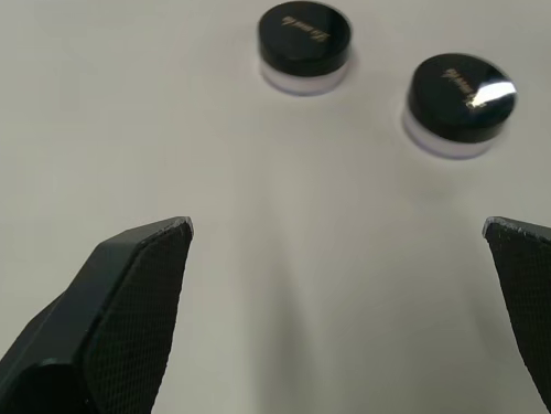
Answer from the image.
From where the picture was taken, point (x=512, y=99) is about 20.6 cm away.
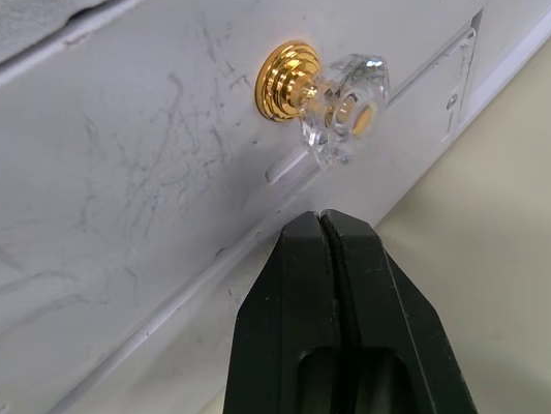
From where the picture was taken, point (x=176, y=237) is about 7.5 cm away.
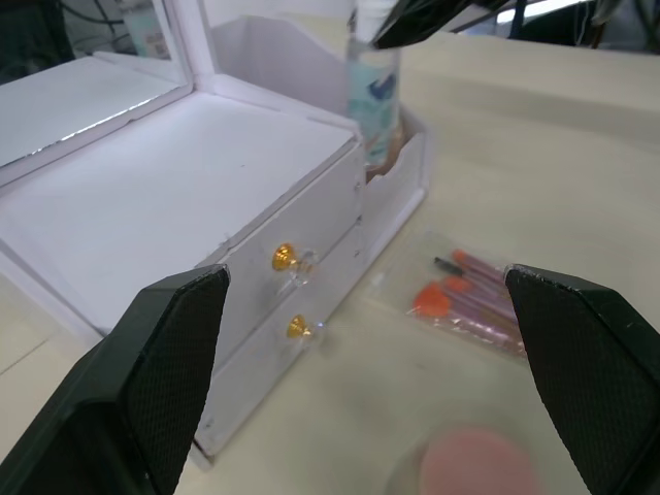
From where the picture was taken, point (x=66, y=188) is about 19.9 cm away.
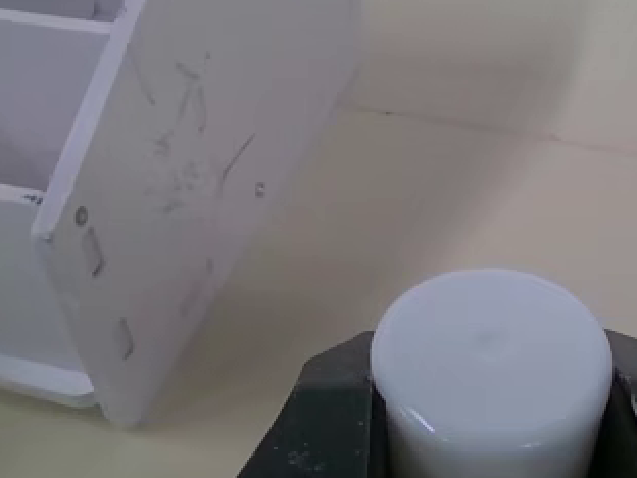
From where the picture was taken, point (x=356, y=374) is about 8.1 cm away.
